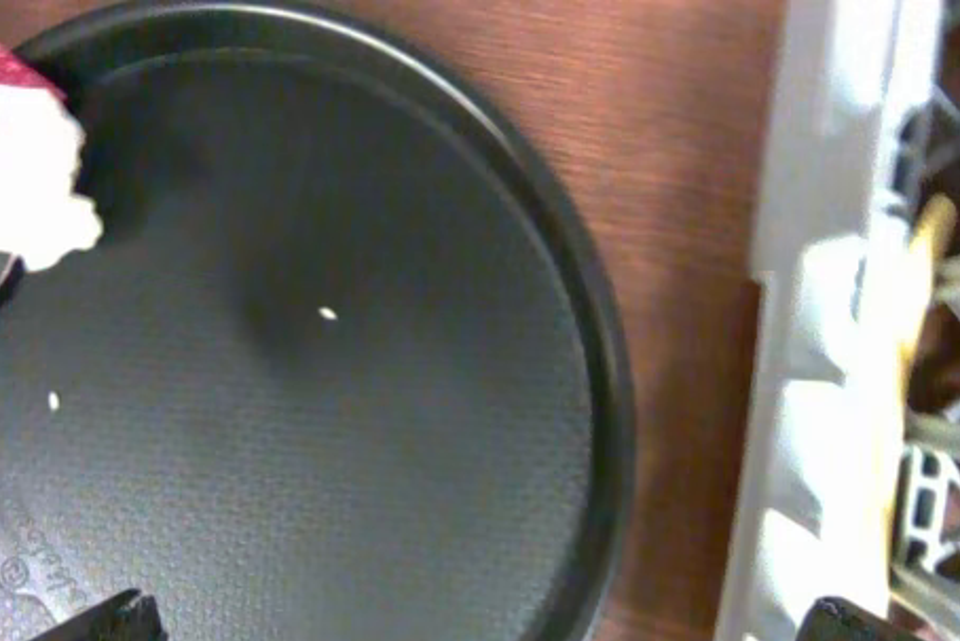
### Based on the image, should the gripper go right or left to steer clear of the white tissue scrap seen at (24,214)?
Right

### Picture the gripper moving 0.15 m forward the way it points: would its fingertips end up past the white tissue scrap? Answer yes or no.
No

